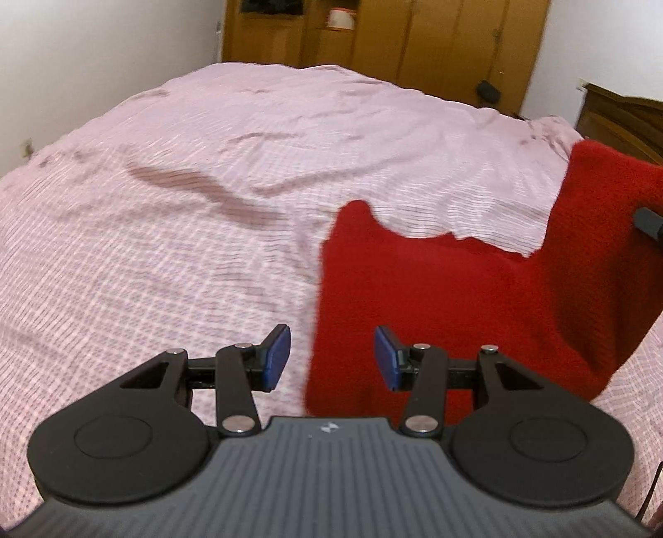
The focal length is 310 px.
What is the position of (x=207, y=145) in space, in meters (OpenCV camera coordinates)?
(-0.199, -0.185, 0.449)

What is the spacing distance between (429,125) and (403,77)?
1.90 m

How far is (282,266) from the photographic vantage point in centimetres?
29.0

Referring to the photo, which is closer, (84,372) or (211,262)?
(84,372)

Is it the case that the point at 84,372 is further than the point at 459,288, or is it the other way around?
the point at 459,288

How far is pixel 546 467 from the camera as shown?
0.04 metres

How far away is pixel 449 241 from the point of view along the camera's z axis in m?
0.36

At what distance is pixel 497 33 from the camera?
1.80 meters

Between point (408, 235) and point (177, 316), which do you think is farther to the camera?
point (408, 235)

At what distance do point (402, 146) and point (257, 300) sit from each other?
0.47 meters

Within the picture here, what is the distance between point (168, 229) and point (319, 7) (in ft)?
10.15

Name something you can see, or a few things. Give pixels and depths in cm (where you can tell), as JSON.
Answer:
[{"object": "red knitted garment", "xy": [448, 298]}, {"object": "pink checked bedspread", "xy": [166, 248], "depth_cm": 28.6}, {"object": "dark wooden headboard", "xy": [622, 120]}]

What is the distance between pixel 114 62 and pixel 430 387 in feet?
7.64

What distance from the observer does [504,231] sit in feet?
1.33

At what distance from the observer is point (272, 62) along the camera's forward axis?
273.9 cm

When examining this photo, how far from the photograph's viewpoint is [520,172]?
2.013 ft

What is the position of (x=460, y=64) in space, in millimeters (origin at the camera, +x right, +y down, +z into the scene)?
(1088, -1645, 2064)

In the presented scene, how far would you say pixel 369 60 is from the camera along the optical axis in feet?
7.14
